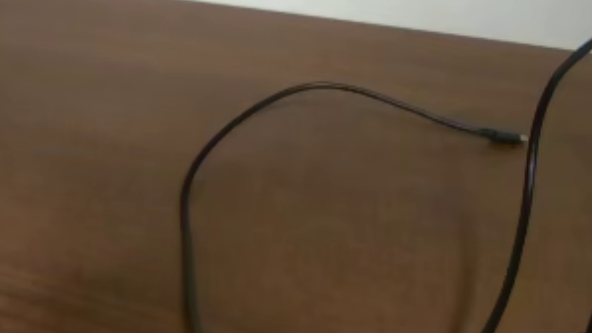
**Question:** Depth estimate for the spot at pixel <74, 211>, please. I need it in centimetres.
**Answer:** The scene depth at the spot at pixel <74, 211> is 37.9cm.

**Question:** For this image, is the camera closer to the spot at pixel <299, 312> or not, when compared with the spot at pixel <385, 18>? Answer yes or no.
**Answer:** yes

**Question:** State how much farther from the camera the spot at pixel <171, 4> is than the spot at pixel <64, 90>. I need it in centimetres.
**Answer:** From the viewpoint, the spot at pixel <171, 4> is farther than the spot at pixel <64, 90> by approximately 14.9cm.

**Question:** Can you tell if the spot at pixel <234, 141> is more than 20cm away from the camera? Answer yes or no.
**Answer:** yes

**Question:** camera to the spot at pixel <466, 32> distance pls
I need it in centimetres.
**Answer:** Measured from the camera, the spot at pixel <466, 32> is 61.3cm away.

